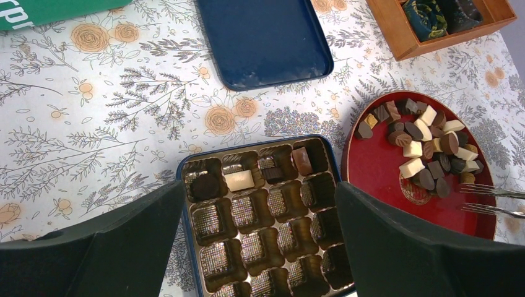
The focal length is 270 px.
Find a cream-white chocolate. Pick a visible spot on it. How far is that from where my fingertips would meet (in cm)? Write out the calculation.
Where the fingertips would meet: at (259, 185), depth ≈ 14.9 cm
Cream-white chocolate: at (412, 166), depth ≈ 41.2 cm
Ahead = object depth − fingertip depth = 41.2 − 14.9 = 26.3 cm
Right of the fingertips ≈ 23.4 cm
Down from the fingertips ≈ 0.5 cm
Total distance = √(ahead² + right² + down²) = √(26.3² + 23.4² + 0.5²) = 35.2 cm
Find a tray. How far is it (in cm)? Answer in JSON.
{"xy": [265, 235], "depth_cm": 31.3}
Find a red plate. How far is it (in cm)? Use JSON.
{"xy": [373, 158], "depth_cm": 40.9}
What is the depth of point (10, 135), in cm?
26.6
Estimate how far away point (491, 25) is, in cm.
53.5
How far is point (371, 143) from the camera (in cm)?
41.5
